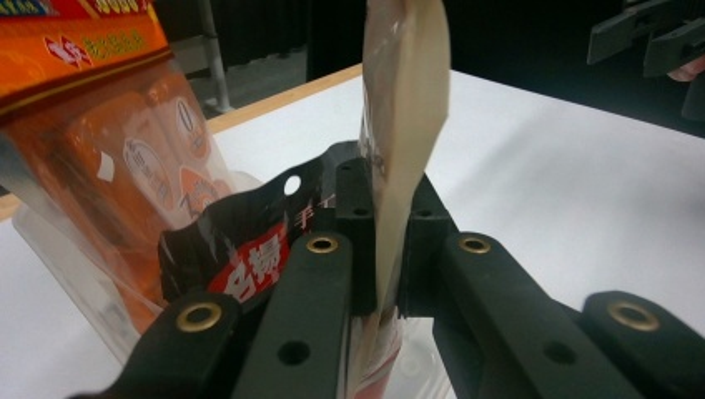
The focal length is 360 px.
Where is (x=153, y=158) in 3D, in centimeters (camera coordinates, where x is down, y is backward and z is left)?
(-1.9, -16.6, 9.2)

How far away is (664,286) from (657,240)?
0.202 ft

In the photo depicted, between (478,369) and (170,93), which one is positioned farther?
(170,93)

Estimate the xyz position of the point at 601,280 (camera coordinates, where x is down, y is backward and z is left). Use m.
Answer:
(0.065, -0.291, -0.202)

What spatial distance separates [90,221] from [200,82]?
2172mm

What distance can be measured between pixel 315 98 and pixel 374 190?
0.483m

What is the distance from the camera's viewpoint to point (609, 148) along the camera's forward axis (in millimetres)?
460

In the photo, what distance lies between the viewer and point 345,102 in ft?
1.769

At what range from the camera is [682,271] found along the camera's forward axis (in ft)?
0.988

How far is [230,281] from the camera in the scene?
0.122 meters

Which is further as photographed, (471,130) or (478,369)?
(471,130)

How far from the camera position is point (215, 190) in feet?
0.753

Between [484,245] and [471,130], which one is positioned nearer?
[484,245]

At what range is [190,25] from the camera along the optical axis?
166.2cm

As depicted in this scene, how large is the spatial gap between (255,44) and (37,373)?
2.494 m

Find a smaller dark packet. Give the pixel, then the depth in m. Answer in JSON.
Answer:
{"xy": [241, 250], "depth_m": 0.126}

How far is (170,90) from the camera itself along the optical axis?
20.3 centimetres

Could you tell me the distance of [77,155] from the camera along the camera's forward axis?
0.394 ft
